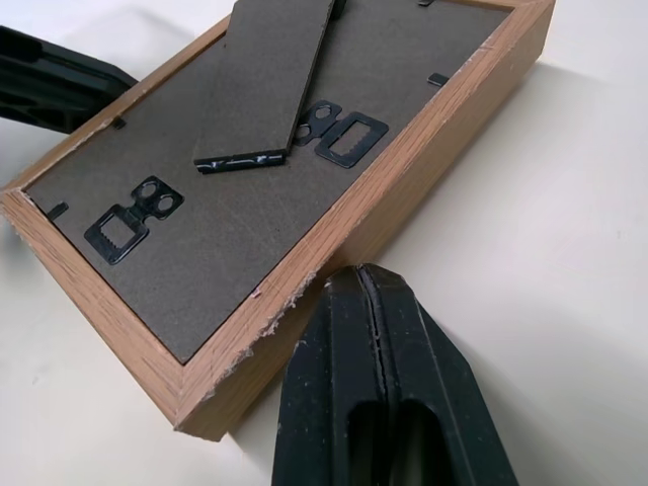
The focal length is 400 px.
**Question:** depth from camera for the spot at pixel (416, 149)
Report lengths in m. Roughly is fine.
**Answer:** 0.10 m

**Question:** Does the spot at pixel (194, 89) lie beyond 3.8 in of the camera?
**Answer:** yes

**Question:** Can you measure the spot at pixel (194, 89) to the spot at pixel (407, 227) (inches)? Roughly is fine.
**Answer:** 3 in

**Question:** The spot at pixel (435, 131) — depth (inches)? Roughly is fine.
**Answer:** 4 in

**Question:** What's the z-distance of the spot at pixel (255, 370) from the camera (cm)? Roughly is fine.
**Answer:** 9 cm

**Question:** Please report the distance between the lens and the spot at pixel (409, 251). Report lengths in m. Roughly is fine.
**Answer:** 0.12 m

